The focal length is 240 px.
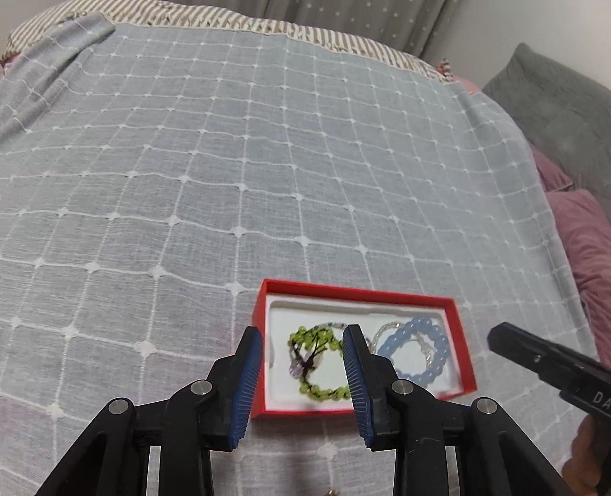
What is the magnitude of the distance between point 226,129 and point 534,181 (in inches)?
27.85

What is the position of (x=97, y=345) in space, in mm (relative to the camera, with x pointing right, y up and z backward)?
(-165, -72, -168)

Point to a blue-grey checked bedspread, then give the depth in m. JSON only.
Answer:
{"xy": [229, 172], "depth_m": 0.337}

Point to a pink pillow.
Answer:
[584,237]

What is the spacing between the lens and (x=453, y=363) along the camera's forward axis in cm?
20.9

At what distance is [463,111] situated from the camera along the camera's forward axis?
626mm

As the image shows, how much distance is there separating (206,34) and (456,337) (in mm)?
795

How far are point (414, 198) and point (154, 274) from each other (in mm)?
412

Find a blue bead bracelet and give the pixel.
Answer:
(420, 327)

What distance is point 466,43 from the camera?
131.4 centimetres

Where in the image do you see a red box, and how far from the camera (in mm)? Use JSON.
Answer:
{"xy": [359, 293], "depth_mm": 214}

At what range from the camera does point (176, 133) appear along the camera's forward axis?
1.189 feet

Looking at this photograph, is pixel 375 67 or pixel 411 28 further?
pixel 411 28

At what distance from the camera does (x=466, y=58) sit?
4.378 feet

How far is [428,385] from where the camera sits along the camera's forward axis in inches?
7.64

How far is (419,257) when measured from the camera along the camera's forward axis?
351 millimetres

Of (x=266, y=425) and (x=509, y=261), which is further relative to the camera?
(x=509, y=261)

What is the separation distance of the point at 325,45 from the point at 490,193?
57.6 cm

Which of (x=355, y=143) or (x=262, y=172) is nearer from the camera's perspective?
(x=262, y=172)

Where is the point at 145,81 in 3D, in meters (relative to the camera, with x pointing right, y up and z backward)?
(-0.333, 0.363, -0.422)

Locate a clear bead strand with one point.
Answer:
[386, 329]

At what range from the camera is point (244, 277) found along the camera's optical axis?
0.252 meters

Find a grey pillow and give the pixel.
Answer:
(554, 115)
